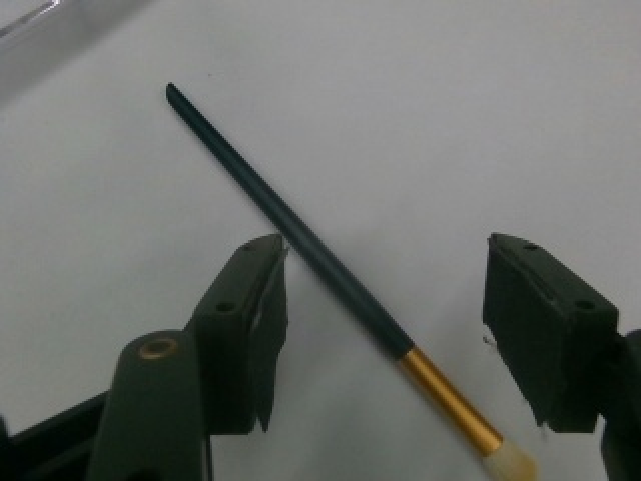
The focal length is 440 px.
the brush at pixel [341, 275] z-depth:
5.1 inches.
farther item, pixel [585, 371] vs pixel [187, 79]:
Pixel [187, 79].
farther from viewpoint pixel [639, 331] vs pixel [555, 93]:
Pixel [555, 93].
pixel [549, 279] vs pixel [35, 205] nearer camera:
Pixel [549, 279].
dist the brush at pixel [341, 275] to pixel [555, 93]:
4.2 inches.
